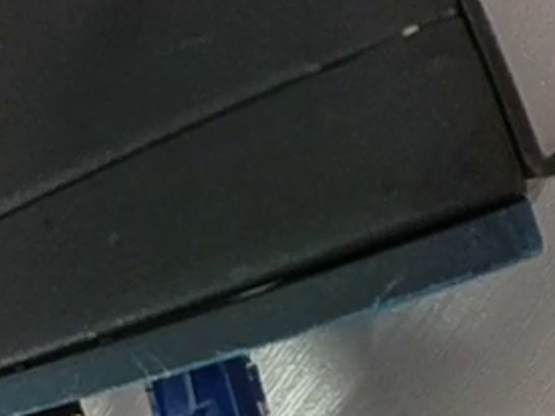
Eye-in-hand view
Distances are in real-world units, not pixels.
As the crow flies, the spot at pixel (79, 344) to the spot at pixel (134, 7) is 3.4 centimetres.
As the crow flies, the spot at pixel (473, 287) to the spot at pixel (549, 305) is 1.2 centimetres.
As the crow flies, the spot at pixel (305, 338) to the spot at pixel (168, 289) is 4.6 centimetres.
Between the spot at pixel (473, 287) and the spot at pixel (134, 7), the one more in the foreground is the spot at pixel (134, 7).
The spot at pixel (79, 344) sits 6.8 centimetres from the camera.
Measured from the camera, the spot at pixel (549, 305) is 9.4 centimetres away.
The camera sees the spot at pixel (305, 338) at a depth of 10.6 centimetres.
